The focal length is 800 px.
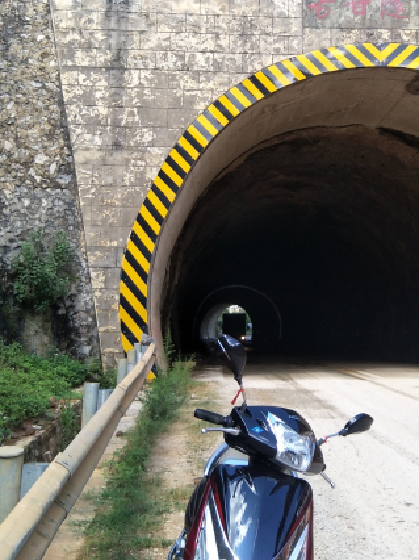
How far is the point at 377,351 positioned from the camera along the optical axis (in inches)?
818

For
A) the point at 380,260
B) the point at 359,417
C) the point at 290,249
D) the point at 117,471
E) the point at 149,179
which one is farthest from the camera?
the point at 290,249

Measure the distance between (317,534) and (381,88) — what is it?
8.11 m

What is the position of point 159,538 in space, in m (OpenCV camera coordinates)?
(-0.22, 1.19, 3.90)

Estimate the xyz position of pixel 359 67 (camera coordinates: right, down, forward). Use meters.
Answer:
(1.92, -2.73, 9.95)

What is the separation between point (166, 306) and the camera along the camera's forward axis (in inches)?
567

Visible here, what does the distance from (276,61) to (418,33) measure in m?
1.93

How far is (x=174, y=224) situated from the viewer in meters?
10.6

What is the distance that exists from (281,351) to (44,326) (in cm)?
1709

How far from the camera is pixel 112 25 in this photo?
32.2 ft

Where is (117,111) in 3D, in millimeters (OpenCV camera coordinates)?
(-1127, -2071, 9751)

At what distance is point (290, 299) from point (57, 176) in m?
18.9

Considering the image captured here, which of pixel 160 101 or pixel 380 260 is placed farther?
pixel 380 260

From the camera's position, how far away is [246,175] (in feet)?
50.6

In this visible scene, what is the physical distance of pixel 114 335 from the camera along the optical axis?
31.5ft

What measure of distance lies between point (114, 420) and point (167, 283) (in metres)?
8.70

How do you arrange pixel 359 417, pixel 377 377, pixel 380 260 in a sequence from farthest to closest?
pixel 380 260
pixel 377 377
pixel 359 417

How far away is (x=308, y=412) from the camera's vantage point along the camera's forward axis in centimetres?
764

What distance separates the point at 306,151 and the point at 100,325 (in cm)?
655

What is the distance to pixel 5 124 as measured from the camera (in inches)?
385

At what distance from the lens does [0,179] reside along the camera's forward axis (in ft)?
31.9

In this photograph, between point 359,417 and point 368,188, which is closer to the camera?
point 359,417

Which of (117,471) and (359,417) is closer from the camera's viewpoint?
(359,417)
